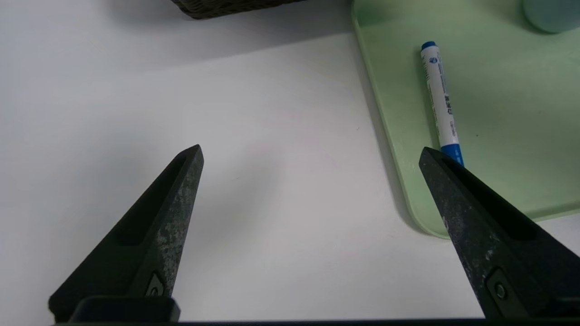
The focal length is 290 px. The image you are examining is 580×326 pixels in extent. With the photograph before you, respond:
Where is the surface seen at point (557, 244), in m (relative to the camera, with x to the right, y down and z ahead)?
(0.068, 0.020, 0.073)

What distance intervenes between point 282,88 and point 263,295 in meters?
0.196

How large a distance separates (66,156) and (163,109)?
0.104 m

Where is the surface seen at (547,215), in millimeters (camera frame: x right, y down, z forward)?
(232, 46, 260)

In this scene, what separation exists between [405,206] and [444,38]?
0.182m

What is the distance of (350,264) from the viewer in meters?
0.257

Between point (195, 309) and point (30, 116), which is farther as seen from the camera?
point (30, 116)

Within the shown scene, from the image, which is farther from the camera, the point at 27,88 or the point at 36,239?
the point at 27,88

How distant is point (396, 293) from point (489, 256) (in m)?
0.194

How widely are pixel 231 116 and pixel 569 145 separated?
0.324 metres

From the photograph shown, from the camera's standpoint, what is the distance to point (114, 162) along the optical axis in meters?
0.282

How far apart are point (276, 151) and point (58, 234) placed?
217 millimetres

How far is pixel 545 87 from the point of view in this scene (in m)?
0.287

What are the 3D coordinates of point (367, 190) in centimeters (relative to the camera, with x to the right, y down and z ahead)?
(7.2, 2.4, 27.1)

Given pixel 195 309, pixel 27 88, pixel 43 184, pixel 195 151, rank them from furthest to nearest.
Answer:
pixel 27 88 > pixel 43 184 > pixel 195 309 > pixel 195 151

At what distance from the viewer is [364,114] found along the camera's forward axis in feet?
0.942

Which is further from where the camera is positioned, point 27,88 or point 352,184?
point 27,88

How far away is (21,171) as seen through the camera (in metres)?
0.282

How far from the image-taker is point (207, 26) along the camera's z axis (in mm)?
313

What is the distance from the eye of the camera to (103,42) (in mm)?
312

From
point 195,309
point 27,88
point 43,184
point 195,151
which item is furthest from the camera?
point 27,88

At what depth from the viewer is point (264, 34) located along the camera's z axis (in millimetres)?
309

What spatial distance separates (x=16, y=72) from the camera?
0.306 meters
